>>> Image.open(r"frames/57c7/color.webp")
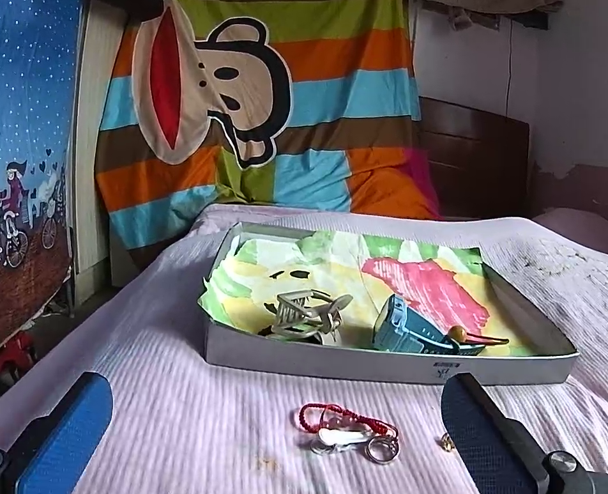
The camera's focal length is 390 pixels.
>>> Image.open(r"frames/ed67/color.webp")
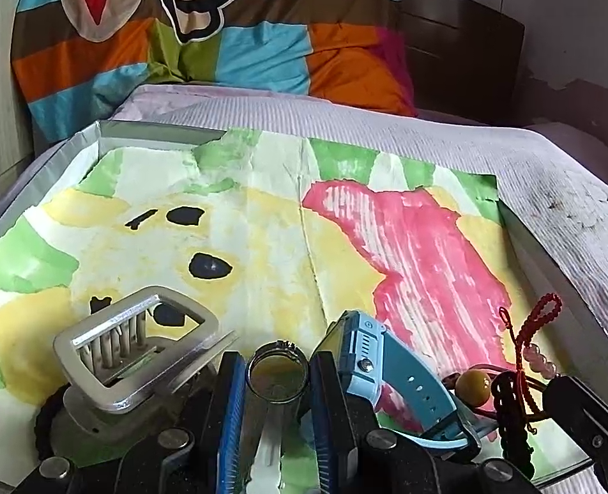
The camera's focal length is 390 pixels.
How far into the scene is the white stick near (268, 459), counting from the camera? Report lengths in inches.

4.7 inches

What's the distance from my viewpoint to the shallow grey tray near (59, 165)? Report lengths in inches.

7.9 inches

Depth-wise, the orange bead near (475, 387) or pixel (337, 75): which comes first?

the orange bead near (475, 387)

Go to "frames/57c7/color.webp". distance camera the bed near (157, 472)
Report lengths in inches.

6.3 inches

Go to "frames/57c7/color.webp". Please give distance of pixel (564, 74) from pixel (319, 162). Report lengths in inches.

51.9 inches

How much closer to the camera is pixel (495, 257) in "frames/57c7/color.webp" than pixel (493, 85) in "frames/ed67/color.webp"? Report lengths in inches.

35.3 inches

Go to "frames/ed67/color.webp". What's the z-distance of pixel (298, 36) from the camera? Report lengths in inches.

43.0 inches

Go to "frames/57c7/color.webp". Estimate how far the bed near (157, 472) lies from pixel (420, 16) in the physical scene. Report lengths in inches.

78.7 inches

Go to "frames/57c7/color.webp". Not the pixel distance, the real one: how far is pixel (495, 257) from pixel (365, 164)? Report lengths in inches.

37.3 inches

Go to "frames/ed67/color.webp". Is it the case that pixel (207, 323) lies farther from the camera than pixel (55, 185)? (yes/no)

no

